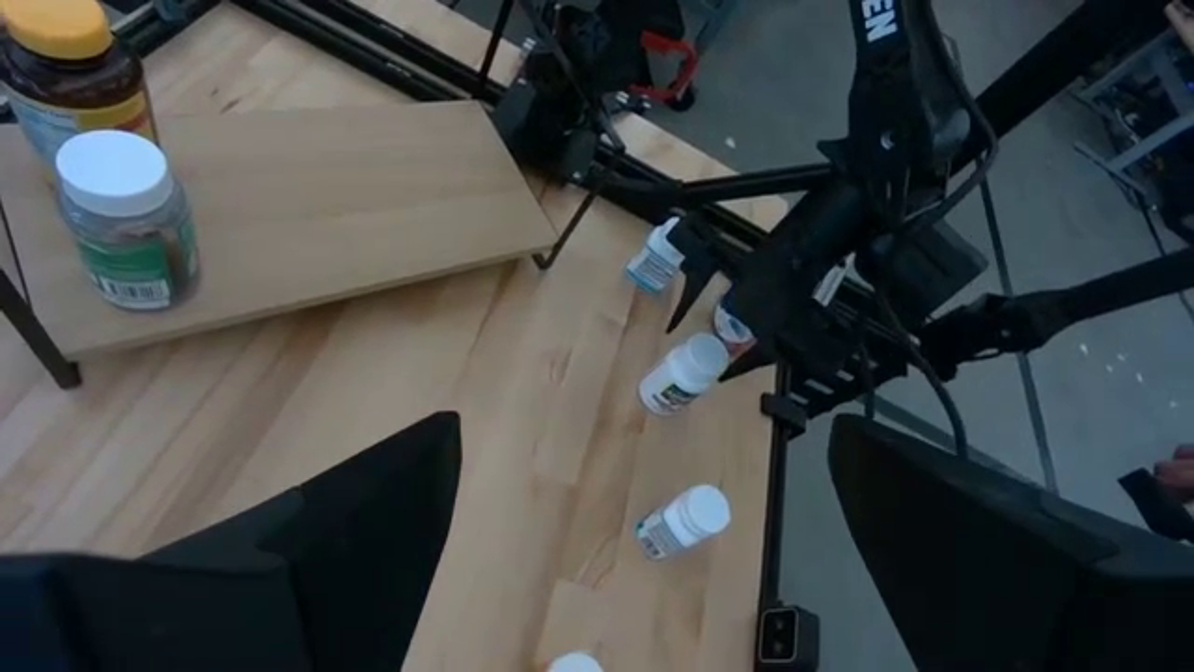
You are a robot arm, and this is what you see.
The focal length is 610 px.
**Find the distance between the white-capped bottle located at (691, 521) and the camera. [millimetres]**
481 millimetres.

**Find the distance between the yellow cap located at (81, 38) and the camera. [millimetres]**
349 millimetres.

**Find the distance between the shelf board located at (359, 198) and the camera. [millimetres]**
532 millimetres.

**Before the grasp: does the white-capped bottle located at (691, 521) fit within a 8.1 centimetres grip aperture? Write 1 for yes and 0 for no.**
1

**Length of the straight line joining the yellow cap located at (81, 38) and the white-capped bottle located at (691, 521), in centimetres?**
51.0 centimetres.

